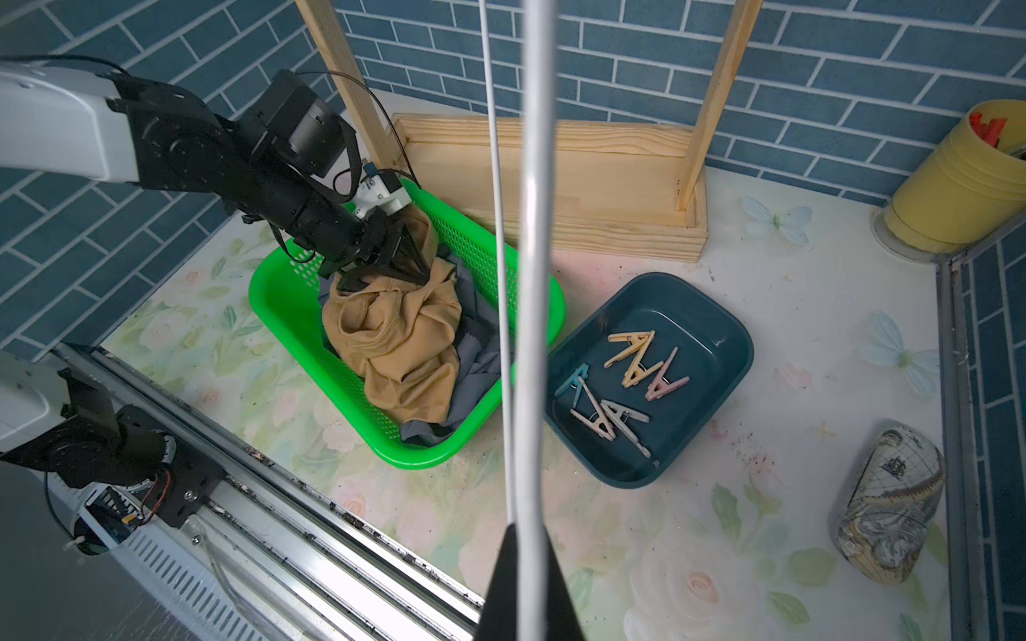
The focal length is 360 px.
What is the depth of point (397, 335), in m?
0.398
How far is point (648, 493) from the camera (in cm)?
40.3
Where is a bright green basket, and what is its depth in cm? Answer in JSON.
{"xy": [283, 288], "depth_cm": 49.3}
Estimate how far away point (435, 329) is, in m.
0.409
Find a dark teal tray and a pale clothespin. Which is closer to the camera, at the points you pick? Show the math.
Dark teal tray: pixel (657, 301), depth ≈ 49.5 cm
Pale clothespin: pixel (660, 388), depth ≈ 44.6 cm
Depths: 44.6 < 49.5
Answer: pale clothespin
